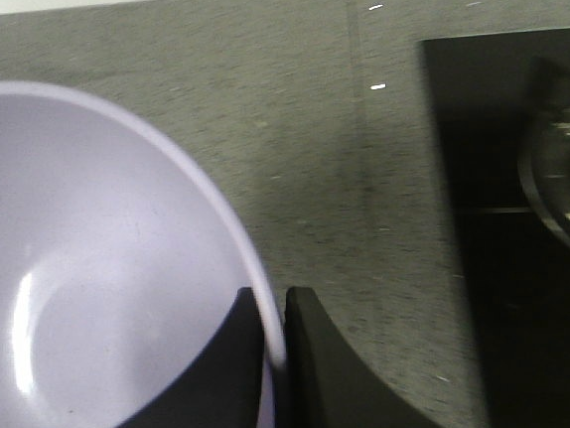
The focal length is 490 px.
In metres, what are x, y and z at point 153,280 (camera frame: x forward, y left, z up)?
(0.173, 0.046, -0.024)

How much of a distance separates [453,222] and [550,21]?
24.5cm

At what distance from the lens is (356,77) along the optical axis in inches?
18.30

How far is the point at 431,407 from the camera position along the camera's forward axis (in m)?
0.313

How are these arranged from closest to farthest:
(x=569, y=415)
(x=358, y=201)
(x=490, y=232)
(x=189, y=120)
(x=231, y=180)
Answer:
(x=569, y=415) → (x=490, y=232) → (x=358, y=201) → (x=231, y=180) → (x=189, y=120)

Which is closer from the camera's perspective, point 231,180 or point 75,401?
point 75,401

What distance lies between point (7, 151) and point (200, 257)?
76 mm

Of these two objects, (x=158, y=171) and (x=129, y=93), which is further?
(x=129, y=93)

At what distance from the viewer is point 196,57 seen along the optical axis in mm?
510

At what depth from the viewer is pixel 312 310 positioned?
0.339 feet

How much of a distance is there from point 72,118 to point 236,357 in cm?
11.2

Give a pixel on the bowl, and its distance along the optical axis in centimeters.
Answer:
(90, 277), 17.9 centimeters

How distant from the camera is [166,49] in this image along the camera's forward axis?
0.522 m

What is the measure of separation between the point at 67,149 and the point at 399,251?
260mm

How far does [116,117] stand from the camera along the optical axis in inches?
5.85

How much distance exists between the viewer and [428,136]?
0.420 m

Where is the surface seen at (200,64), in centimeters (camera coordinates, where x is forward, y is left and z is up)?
(50.3, 8.8, 15.5)

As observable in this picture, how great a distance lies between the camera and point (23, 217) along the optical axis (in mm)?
180
